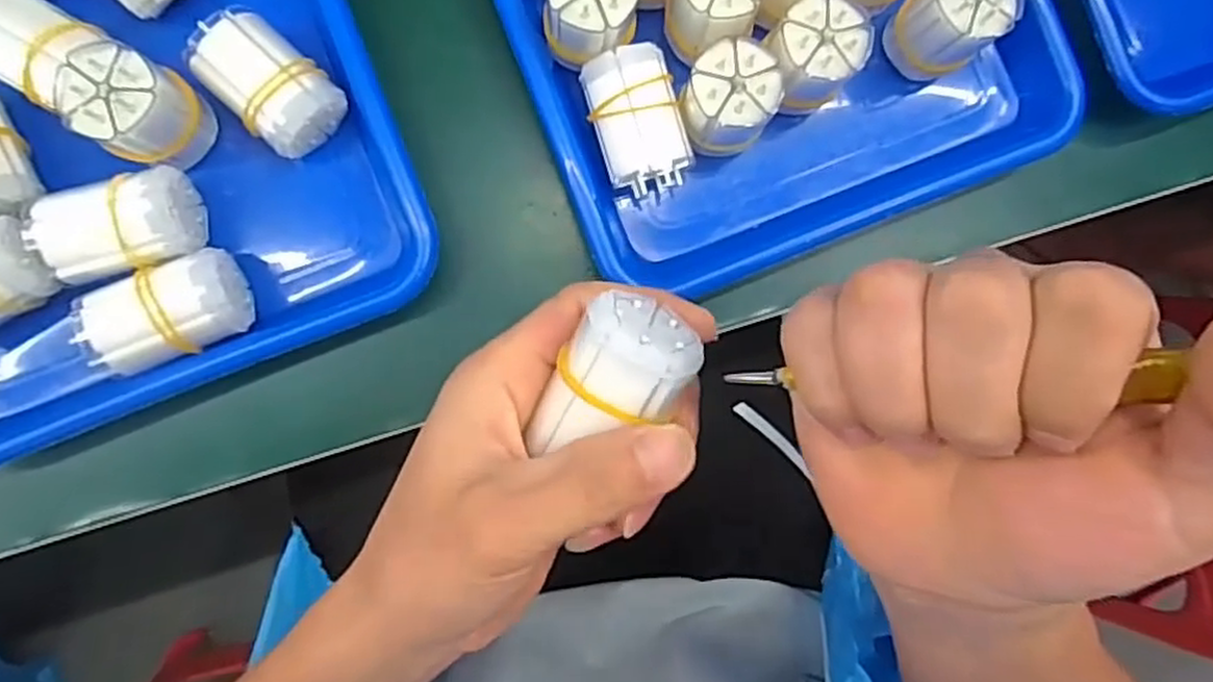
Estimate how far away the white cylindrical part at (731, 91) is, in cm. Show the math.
Edge pixels: (731, 40), (731, 156)
True span ~ 5.2 cm
Apparent span = 156 - 40 = 116 px
Focal length ~ 770 px
Distance = focal length * true span / apparent span = 770 * 5.2 / 116 = 34.5 cm
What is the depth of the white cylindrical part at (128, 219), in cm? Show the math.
Edge pixels: (32, 249), (203, 201)
True span ~ 7.8 cm
Apparent span = sqrt((203 - 32)**2 + (249 - 201)**2) = 178 px
Distance = focal length * true span / apparent span = 770 * 7.8 / 178 = 33.7 cm
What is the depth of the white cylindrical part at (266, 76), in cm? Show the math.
Edge pixels: (202, 23), (324, 144)
True span ~ 7.7 cm
Apparent span = sqrt((324 - 202)**2 + (144 - 23)**2) = 172 px
Distance = focal length * true span / apparent span = 770 * 7.7 / 172 = 34.5 cm
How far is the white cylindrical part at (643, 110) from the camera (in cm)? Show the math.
Edge pixels: (617, 47), (658, 189)
True span ~ 6.8 cm
Apparent span = sqrt((658 - 617)**2 + (189 - 47)**2) = 148 px
Distance = focal length * true span / apparent span = 770 * 6.8 / 148 = 35.4 cm
